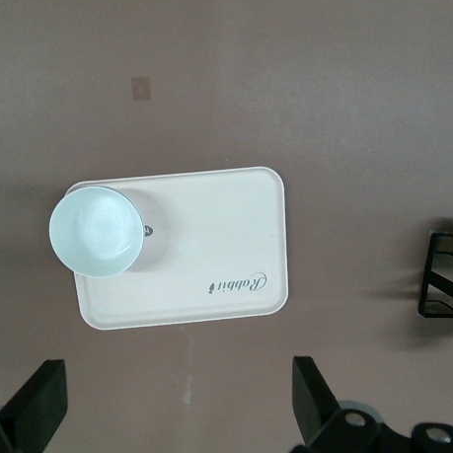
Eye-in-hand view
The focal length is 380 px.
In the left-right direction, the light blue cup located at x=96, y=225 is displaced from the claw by 6 in to the left.
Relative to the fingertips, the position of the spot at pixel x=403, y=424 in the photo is lower.
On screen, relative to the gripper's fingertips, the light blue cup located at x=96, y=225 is higher.
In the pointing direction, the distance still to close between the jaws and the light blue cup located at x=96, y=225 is 14 in.
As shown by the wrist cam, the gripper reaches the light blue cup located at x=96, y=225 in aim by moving up.
